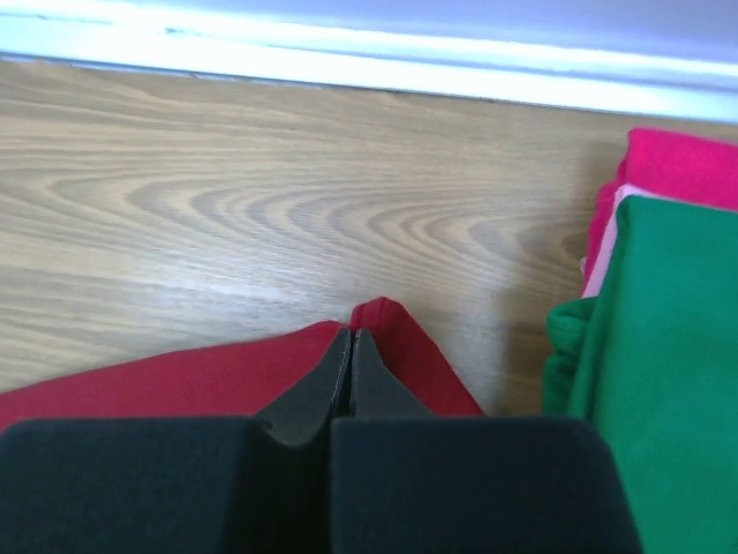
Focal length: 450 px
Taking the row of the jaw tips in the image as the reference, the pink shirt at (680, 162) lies above it.
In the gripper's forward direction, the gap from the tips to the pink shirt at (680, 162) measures 5.4 cm.
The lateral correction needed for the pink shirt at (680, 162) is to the right.
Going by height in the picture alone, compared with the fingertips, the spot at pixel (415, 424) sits lower.
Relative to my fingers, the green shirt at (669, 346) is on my right.
